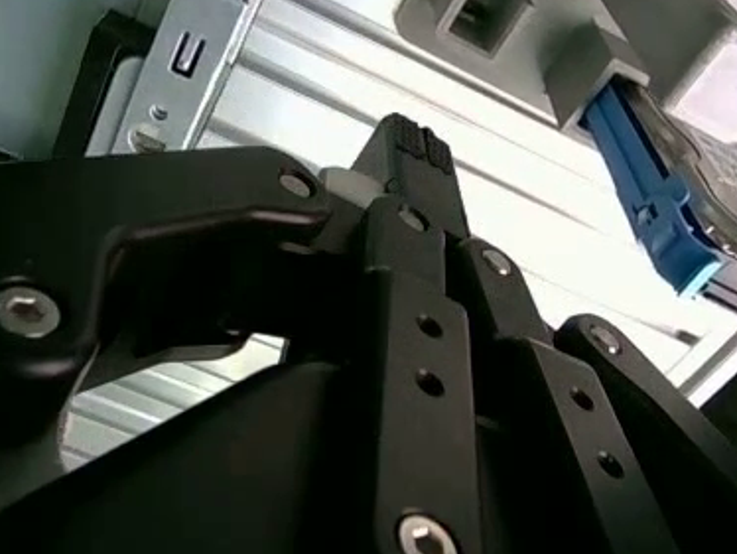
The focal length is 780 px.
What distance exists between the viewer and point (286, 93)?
37.3 cm

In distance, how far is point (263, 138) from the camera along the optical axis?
1.272 ft

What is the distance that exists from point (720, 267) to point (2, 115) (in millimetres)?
212

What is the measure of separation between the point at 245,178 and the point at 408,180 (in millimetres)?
37

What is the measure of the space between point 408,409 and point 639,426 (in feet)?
0.150

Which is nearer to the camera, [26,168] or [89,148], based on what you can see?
[26,168]

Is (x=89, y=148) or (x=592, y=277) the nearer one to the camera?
(x=89, y=148)

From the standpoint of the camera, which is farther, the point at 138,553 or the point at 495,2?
the point at 495,2

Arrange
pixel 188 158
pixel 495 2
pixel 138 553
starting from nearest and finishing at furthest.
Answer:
pixel 138 553 < pixel 188 158 < pixel 495 2

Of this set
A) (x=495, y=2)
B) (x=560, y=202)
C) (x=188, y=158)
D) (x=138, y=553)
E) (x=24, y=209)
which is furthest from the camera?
(x=560, y=202)

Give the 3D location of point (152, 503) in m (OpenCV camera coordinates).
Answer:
(-0.018, 0.019, 0.067)

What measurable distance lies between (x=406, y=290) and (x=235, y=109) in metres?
0.299

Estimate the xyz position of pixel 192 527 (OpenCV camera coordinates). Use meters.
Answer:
(-0.015, 0.021, 0.067)

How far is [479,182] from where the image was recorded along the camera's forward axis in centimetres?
39.9

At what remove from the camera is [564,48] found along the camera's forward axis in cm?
34.7

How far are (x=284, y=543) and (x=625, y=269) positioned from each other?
390 mm

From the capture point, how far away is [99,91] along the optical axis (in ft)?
0.629

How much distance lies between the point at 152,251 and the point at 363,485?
0.133 ft

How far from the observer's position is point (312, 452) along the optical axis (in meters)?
0.080

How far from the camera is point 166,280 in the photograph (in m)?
0.098

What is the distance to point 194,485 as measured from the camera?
0.070 meters

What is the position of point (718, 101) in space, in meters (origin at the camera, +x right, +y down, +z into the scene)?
(0.097, -0.048, 0.213)

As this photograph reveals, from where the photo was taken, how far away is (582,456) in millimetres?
86
